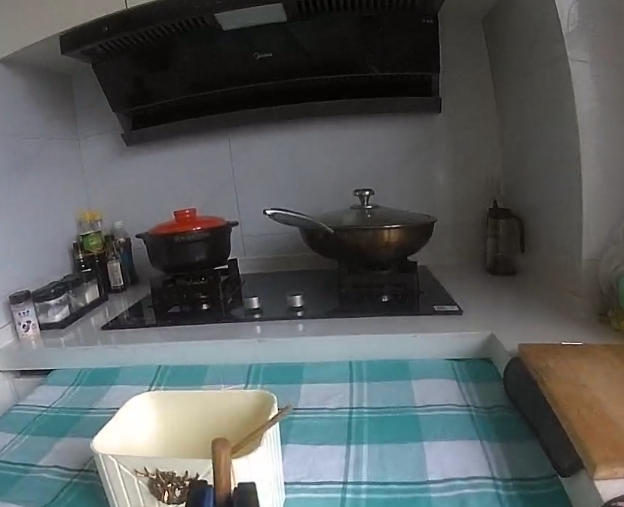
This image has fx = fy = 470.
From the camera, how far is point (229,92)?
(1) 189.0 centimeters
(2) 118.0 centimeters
2
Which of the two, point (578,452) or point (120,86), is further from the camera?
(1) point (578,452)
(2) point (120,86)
2
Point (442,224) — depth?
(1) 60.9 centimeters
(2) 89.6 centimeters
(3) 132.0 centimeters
3
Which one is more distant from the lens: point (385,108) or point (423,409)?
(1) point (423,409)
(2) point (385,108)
2
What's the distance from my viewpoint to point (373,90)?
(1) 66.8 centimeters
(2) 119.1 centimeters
2
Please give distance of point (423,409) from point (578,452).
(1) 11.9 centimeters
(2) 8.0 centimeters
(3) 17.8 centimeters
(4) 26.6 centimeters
4
